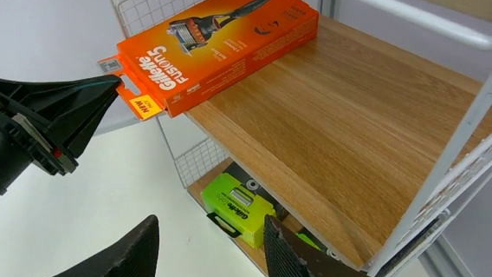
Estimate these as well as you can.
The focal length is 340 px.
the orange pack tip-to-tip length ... 19.9 centimeters
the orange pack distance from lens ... 30.2 centimeters
